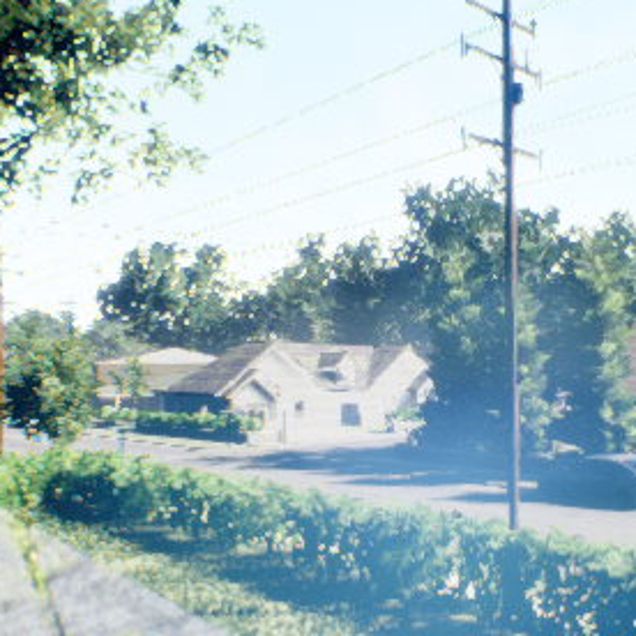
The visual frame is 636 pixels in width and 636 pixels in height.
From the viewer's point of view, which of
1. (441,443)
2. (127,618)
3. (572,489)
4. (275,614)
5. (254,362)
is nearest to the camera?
(127,618)

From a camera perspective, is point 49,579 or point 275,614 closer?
point 49,579

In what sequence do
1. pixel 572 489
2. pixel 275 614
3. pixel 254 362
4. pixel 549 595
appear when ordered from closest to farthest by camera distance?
pixel 549 595, pixel 275 614, pixel 572 489, pixel 254 362

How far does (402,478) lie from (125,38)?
19820 mm

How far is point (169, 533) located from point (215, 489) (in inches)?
124

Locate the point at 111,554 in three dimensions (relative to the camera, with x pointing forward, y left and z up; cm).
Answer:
(1990, 508, -618)

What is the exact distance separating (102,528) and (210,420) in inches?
1381

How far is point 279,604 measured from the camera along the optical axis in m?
14.6

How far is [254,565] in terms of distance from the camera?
58.0 feet

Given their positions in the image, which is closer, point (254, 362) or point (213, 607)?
point (213, 607)

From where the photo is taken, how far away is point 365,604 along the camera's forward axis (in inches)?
557

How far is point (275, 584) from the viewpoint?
15.9m

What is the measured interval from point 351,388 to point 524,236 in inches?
1354

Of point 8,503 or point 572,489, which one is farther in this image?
point 8,503

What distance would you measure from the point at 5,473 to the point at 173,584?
1386cm

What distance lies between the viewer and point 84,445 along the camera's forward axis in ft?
182

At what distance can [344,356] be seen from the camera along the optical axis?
69025 millimetres

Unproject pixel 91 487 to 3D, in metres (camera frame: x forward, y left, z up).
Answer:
(28.17, 7.81, -6.25)

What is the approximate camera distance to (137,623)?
2.56ft

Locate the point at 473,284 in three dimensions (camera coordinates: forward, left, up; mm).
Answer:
(36961, -8070, 1573)

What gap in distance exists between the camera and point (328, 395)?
6820 cm

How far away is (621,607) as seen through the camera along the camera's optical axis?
9837 mm

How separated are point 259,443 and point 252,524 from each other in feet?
110
